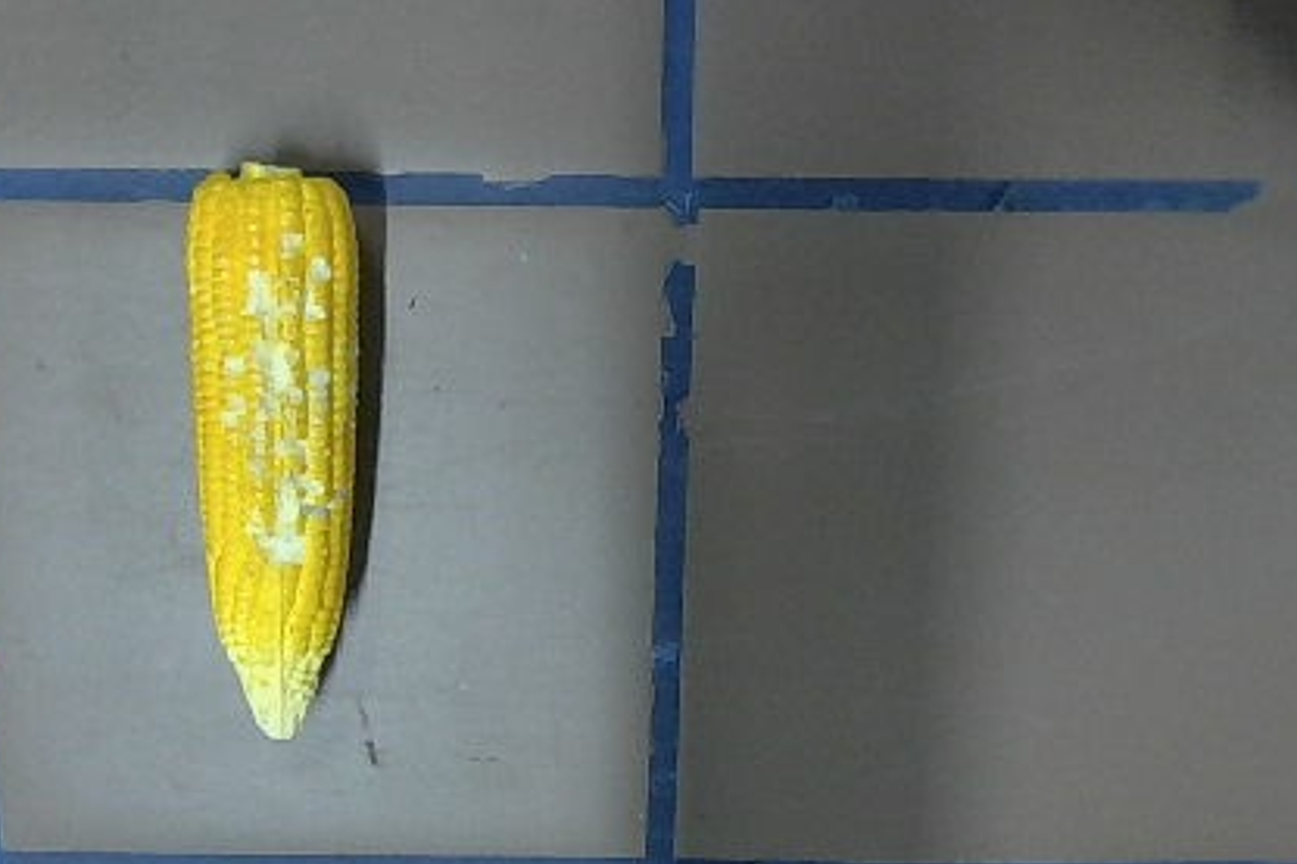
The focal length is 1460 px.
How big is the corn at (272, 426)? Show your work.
Physical size ≈ 18.5 cm
Endpoints: (272, 169), (272, 737)
Size in the image = 737 − 169 = 568 px
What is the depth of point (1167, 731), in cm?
51.3
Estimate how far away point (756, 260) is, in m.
0.472
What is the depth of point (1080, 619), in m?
0.503
